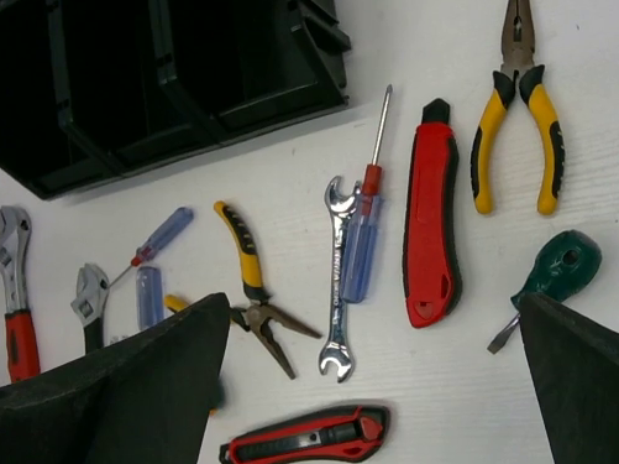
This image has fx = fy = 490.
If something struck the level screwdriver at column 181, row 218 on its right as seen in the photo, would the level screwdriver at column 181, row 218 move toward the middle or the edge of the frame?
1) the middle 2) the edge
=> 2)
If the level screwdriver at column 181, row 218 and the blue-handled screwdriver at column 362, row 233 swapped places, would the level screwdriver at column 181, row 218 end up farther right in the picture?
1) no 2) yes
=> 2)
